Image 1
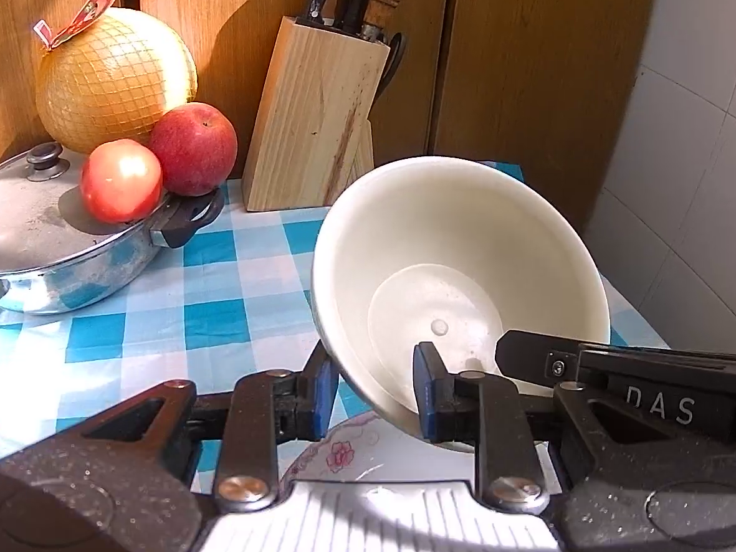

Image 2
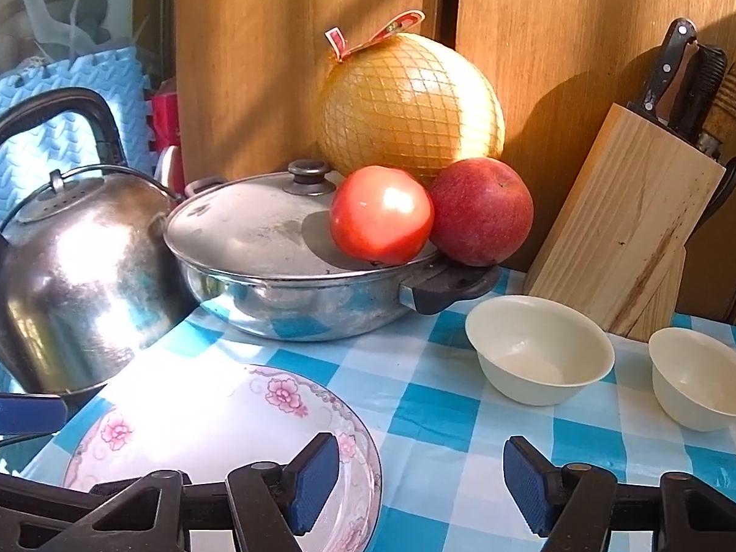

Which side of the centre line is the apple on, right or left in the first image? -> Left.
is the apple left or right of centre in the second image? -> Right.
